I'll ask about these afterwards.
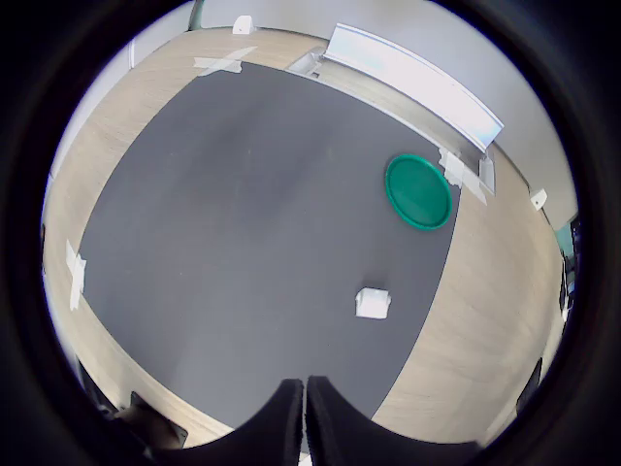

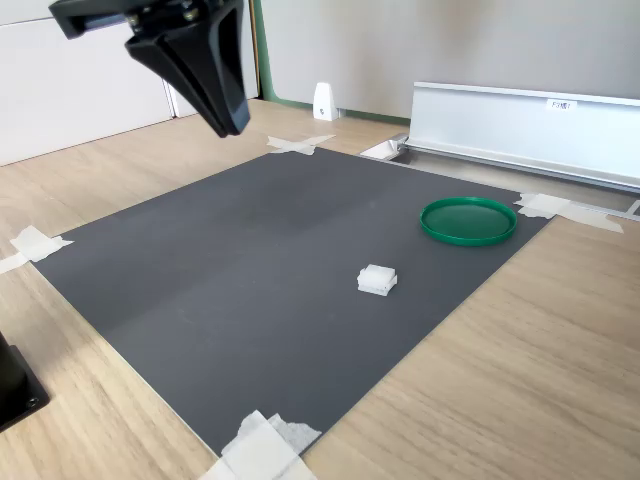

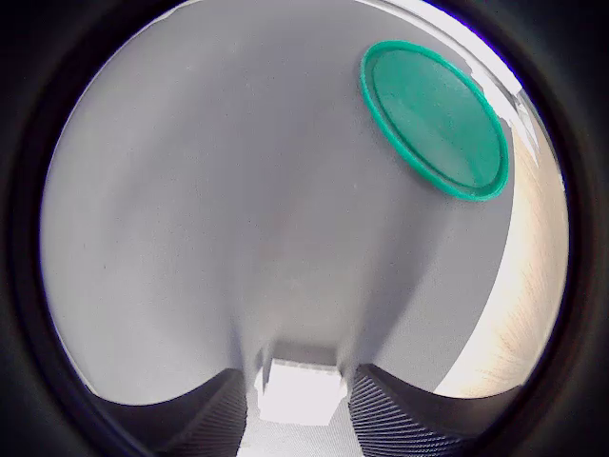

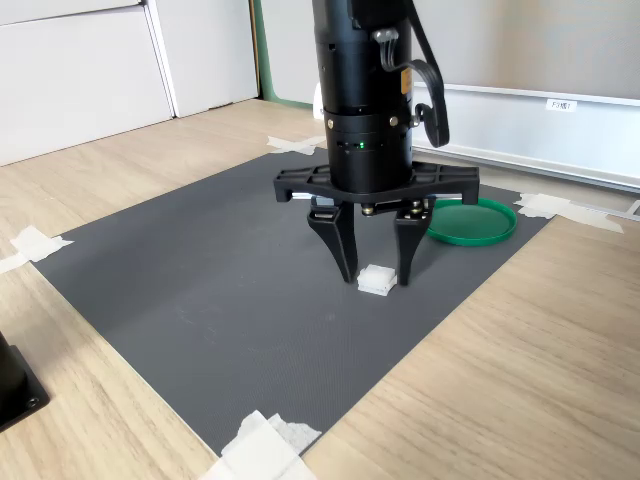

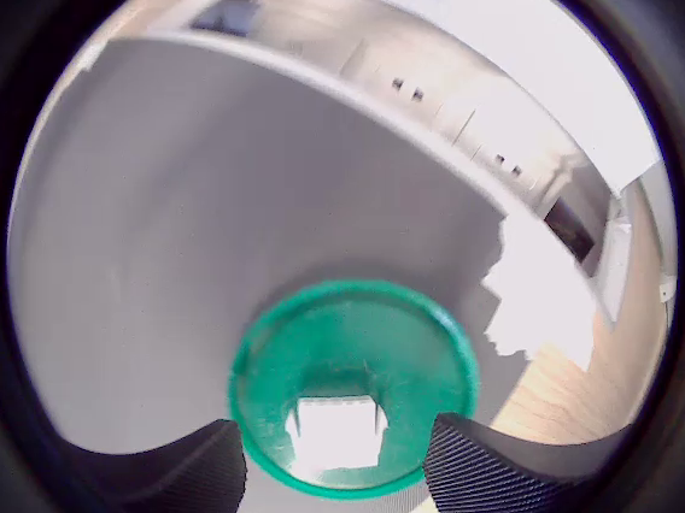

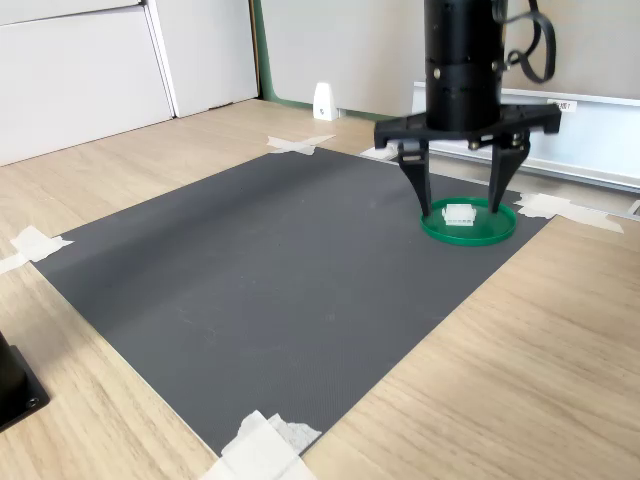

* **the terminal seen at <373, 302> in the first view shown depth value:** 222mm
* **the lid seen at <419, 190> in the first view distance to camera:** 270mm
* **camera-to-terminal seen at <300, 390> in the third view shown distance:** 70mm
